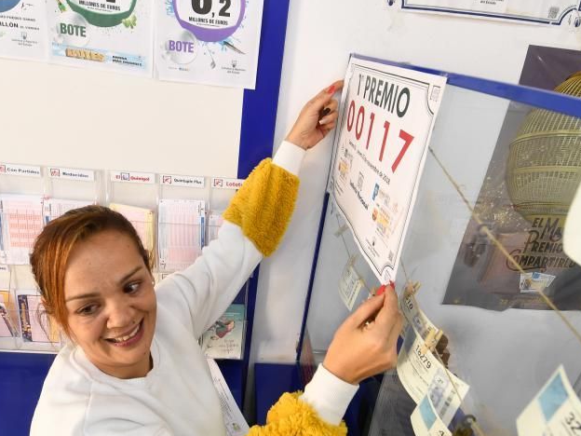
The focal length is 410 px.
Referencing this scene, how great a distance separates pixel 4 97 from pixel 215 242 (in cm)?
61

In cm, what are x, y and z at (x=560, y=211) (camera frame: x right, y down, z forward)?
(36, -1, 58)

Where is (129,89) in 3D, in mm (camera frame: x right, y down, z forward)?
(-382, -304, 955)

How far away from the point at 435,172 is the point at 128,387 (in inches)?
26.5

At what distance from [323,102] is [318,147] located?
0.13m

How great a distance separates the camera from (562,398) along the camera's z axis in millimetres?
414

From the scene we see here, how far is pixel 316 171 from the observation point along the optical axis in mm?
1090

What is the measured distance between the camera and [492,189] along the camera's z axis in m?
0.74

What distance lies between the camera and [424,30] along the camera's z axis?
963 mm

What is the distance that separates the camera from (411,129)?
615mm

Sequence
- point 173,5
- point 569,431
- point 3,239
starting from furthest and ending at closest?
point 3,239 → point 173,5 → point 569,431

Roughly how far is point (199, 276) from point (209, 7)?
2.03 ft

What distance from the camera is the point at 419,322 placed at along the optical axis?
0.69 metres

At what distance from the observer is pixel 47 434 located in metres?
0.65

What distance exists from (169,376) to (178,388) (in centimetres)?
3

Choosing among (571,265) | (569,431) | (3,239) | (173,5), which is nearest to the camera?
(569,431)

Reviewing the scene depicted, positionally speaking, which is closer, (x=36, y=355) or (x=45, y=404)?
(x=45, y=404)

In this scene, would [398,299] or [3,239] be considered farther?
[3,239]

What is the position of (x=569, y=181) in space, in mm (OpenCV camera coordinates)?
(370, -49, 576)

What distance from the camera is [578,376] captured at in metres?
0.52

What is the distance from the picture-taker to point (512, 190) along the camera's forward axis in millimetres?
707

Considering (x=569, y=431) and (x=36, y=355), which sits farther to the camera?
(x=36, y=355)

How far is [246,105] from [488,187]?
0.56 metres
